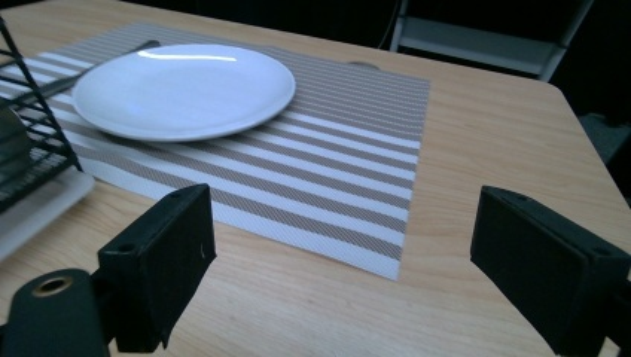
(1) Please report the distance between the lens and pixel (374, 281).
Solution: Its depth is about 18.5 centimeters.
(2) Please report the distance between the lens and the plate at (186, 85).
Solution: Its depth is about 33.8 centimeters.
(3) Please report the distance between the lens and pixel (267, 208).
Solution: Its depth is about 22.1 centimeters.
(4) Please report the distance between the lens and pixel (325, 104).
Solution: Its depth is about 33.6 centimeters.
(5) Please report the distance between the lens and pixel (228, 281).
Solution: Its depth is about 17.9 centimeters.
(6) Please report the distance between the lens and pixel (284, 268).
Solution: Its depth is about 18.8 centimeters.
